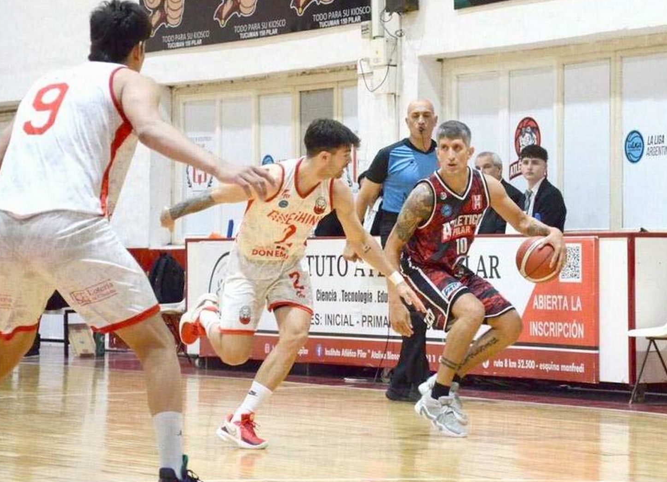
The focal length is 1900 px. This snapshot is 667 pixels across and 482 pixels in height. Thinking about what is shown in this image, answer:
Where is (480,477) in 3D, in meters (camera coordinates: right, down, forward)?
(0.69, 1.11, 8.87)

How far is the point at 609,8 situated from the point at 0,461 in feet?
30.8

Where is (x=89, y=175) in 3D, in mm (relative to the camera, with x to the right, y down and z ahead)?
(-897, -239, 6954)

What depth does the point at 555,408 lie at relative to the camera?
14050 millimetres

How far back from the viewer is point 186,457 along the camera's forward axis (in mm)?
7260

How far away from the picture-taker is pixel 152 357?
22.9 feet

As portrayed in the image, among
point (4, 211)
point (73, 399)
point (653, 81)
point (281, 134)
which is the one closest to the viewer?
point (4, 211)

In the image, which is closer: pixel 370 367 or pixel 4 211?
pixel 4 211

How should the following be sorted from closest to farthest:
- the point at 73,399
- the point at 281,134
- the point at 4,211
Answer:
the point at 4,211 < the point at 73,399 < the point at 281,134

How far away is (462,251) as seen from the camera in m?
12.4

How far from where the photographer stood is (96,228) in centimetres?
688

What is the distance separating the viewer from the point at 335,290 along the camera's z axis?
681 inches

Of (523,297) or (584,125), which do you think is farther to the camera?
(584,125)

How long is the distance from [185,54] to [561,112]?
6409 millimetres

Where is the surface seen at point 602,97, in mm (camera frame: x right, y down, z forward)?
(2588, -1384, 18253)

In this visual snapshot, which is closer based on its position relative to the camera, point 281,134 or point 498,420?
point 498,420

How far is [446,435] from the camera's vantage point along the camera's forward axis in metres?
11.5

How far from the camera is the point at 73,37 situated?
25.5m

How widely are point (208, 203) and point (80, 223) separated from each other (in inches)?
155

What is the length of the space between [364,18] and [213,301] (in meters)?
8.99

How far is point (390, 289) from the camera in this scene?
464 inches

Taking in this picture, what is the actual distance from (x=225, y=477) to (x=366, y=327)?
8.11 m

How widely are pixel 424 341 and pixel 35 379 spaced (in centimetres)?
469
